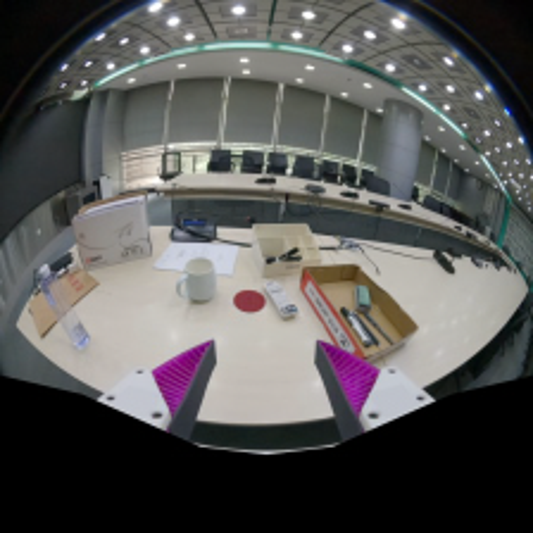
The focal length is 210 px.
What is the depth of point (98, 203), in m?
0.629
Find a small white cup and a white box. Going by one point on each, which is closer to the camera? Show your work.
Small white cup: at (198, 279), depth: about 50.8 cm
White box: at (267, 239), depth: about 74.6 cm
Comparison: 50.8 < 74.6
Closer: small white cup
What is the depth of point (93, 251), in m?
0.566
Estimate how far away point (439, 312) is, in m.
0.594
